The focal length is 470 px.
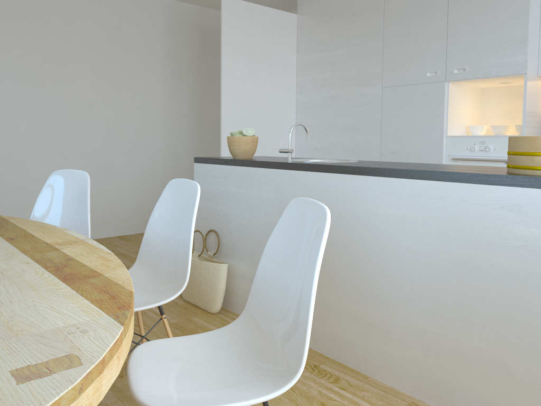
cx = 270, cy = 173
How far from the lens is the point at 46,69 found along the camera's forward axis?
182 inches

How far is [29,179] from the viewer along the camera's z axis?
4.57 meters

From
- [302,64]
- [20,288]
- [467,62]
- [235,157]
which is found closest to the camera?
[20,288]

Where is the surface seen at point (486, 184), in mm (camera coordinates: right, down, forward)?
(781, 39, 1689)

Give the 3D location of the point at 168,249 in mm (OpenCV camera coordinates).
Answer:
(-424, 318, 1949)

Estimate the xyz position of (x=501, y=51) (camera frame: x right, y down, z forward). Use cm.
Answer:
(167, -88, 337)

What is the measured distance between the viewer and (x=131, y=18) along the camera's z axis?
5.15 m

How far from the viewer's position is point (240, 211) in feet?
9.24

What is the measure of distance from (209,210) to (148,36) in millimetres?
3023

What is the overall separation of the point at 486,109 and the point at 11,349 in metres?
4.10

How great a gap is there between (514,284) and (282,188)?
48.2 inches

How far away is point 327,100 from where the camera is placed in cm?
465

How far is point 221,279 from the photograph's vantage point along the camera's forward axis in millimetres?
2812

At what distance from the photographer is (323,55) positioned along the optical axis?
15.3ft

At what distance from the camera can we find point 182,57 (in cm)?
559

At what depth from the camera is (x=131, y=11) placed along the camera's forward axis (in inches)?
203

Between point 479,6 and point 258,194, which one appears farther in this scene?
point 479,6

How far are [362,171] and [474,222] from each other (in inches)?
21.5

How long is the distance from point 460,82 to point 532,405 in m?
2.68

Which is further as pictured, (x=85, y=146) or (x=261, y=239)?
(x=85, y=146)

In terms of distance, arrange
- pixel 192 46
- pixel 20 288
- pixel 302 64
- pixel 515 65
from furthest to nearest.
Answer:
pixel 192 46, pixel 302 64, pixel 515 65, pixel 20 288

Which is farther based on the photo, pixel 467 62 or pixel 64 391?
pixel 467 62

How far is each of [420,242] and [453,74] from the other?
7.23ft
